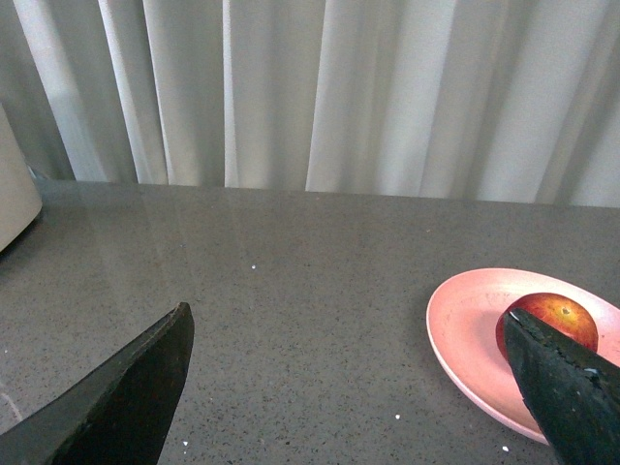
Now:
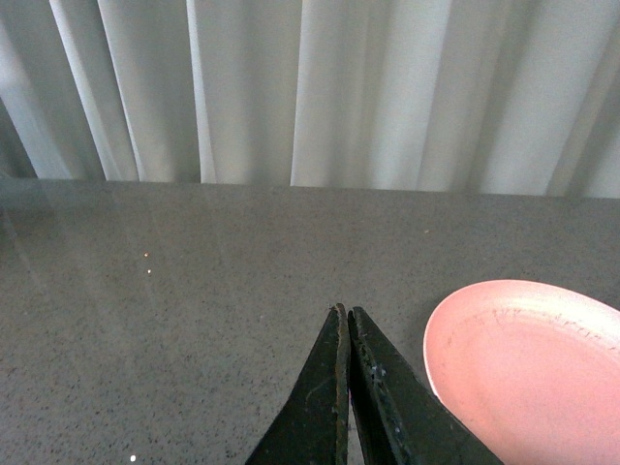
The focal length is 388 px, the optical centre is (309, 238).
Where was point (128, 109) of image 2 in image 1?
[164, 120]
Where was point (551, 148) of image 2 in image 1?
[539, 160]
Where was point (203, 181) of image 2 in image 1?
[227, 185]
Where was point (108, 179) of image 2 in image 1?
[140, 183]
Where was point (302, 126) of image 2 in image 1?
[319, 137]
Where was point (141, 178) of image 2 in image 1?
[171, 182]
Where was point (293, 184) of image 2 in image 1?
[308, 189]
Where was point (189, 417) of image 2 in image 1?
[230, 371]
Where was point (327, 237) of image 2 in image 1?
[341, 234]
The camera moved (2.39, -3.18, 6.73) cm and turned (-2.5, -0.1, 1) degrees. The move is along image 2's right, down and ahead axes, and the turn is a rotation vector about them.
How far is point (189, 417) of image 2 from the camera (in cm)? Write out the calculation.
Same point in image 1: (230, 371)
Lens distortion: small
Corrected for the turn = (230, 371) rotated by (2.5, 0.1, -1) degrees = (234, 354)
Disparity in y = 354 − 417 = -63 px
Pixels from centre = 354 − 238 = 116 px
Depth = (focal length × move down − pixels from centre × move ahead) ÷ disparity = (388 × (-3.18) − 116 × 6.73) ÷ (-63) = (-1233.84 − 780.68) ÷ (-63) = -2014.52 ÷ (-63) = 32.0 cm
